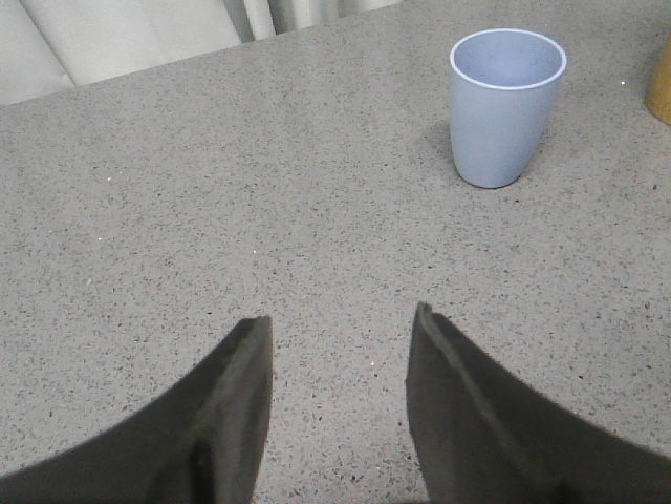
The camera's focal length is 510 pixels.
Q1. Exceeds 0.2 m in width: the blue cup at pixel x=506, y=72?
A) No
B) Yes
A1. A

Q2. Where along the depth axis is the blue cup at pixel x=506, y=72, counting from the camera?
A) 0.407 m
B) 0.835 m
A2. A

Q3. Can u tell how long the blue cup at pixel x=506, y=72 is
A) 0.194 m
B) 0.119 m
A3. B

